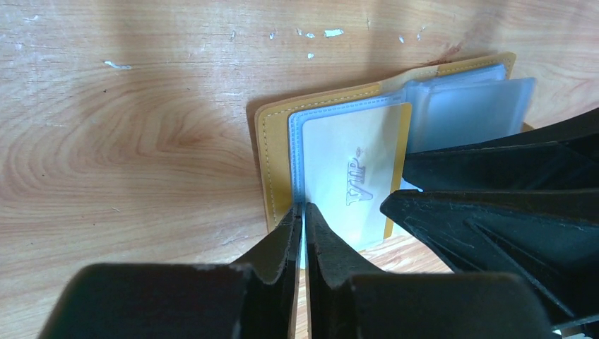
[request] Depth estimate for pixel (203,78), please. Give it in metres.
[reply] Approximately 0.107 m.
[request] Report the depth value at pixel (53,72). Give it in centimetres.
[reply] Approximately 8.7 cm.
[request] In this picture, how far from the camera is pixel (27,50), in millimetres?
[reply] Approximately 82 mm.
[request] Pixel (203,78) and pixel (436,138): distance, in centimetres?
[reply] Approximately 11.8 cm.
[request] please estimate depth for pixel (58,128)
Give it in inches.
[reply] Approximately 3.7 in.
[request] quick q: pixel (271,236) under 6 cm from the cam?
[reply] No.
